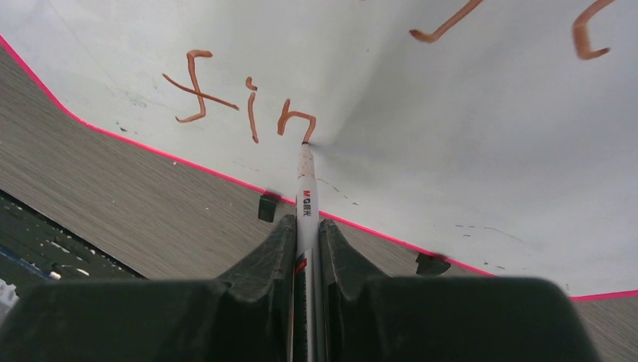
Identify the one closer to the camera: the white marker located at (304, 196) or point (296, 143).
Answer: white marker located at (304, 196)
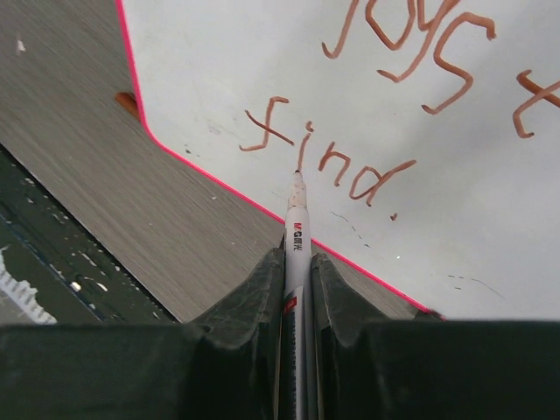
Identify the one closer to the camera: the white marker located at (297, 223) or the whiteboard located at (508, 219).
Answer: white marker
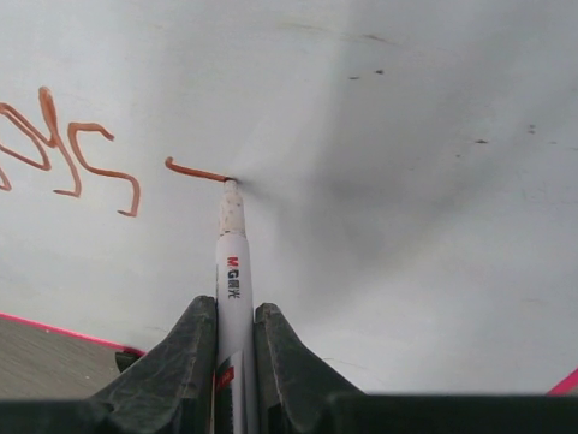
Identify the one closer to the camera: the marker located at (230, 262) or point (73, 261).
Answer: marker located at (230, 262)
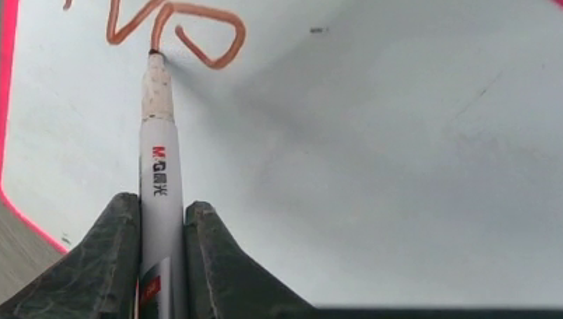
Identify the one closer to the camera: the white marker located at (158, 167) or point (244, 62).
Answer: white marker located at (158, 167)
